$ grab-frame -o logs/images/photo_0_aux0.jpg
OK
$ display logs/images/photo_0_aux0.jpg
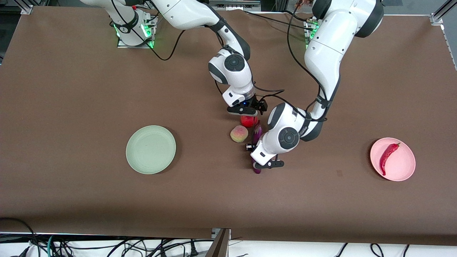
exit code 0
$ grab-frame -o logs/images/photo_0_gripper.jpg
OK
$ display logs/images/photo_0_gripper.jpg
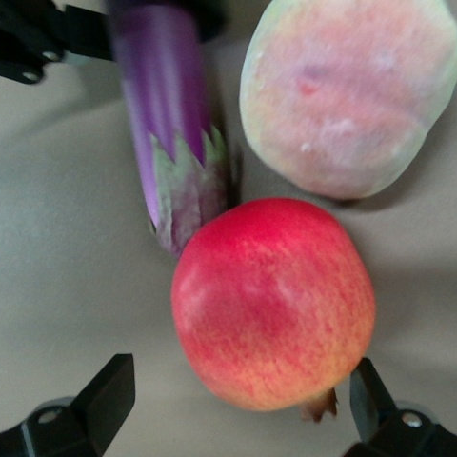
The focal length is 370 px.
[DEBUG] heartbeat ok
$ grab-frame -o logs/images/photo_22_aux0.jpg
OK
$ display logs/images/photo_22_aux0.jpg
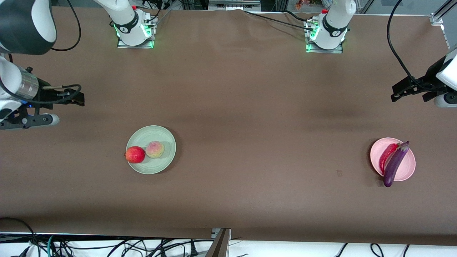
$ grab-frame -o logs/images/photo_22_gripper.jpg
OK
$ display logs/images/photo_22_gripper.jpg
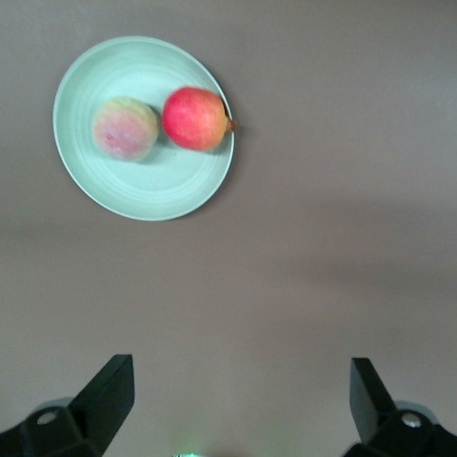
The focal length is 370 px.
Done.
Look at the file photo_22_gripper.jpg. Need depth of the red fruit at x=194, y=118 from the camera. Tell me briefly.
The estimated depth of the red fruit at x=194, y=118 from the camera is 41.8 cm.
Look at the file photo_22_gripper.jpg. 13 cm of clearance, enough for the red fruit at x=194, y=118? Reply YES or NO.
YES
